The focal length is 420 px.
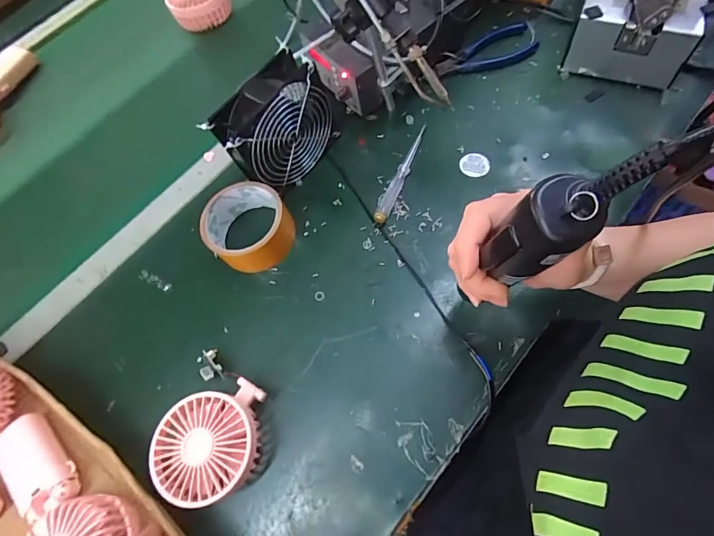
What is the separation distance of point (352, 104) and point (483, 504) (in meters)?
0.460

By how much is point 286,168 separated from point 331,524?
1.158 ft

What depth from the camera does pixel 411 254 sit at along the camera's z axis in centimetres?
45.3

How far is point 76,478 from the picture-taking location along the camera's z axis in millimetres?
408

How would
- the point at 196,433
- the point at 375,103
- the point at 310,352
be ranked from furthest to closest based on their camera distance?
the point at 375,103, the point at 310,352, the point at 196,433

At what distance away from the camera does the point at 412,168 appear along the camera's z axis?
1.615 feet

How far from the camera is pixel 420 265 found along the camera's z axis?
44.8 cm

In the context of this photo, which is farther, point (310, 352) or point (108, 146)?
point (108, 146)

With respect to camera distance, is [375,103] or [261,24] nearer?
[375,103]

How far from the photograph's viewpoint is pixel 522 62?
1.711ft

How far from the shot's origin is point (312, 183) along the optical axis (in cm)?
50.6

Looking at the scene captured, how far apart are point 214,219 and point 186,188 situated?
0.091 m

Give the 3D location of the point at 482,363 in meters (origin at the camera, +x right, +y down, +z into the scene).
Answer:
(0.119, 0.089, 0.391)

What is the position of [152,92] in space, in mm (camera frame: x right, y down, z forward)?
(-288, -249, 608)

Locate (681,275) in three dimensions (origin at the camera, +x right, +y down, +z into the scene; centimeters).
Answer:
(21.8, 0.5, 26.7)

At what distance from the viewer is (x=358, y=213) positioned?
0.480 meters

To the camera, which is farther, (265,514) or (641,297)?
(265,514)

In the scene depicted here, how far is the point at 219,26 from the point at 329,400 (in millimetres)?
572

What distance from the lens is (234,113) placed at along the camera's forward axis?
0.422 meters

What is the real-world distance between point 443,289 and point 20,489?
0.417 meters

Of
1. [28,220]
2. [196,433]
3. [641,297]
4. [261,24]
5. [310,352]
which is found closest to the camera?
[641,297]

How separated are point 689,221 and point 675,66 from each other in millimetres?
204

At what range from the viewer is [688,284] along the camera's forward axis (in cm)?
25.7
